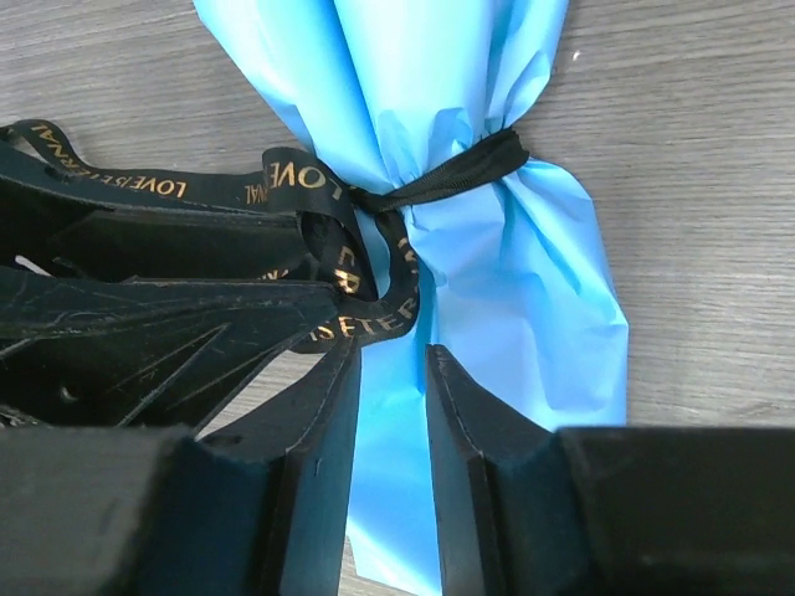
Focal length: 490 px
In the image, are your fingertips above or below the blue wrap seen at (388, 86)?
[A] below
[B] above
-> A
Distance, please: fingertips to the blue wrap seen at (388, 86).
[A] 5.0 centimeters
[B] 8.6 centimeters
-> B
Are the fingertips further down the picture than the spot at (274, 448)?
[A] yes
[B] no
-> B
